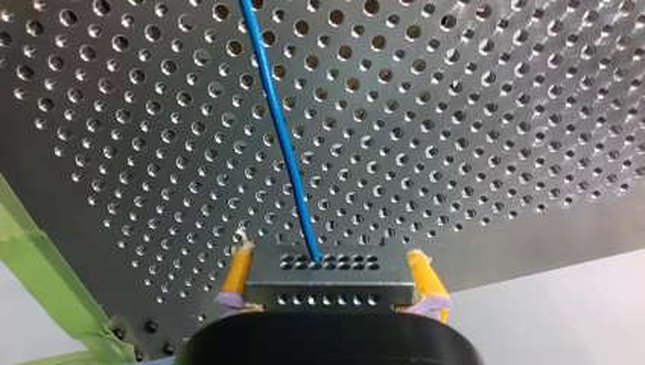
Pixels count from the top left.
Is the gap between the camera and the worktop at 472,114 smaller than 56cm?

yes

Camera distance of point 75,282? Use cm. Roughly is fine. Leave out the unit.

36

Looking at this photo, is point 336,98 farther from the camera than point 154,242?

no

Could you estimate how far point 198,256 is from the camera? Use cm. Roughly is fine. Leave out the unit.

35

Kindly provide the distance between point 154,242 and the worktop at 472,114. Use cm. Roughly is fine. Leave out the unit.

24

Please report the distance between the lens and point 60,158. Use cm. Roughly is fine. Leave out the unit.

30

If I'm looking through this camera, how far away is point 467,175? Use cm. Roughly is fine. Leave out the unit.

32

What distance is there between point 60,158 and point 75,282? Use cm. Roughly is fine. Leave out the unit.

11

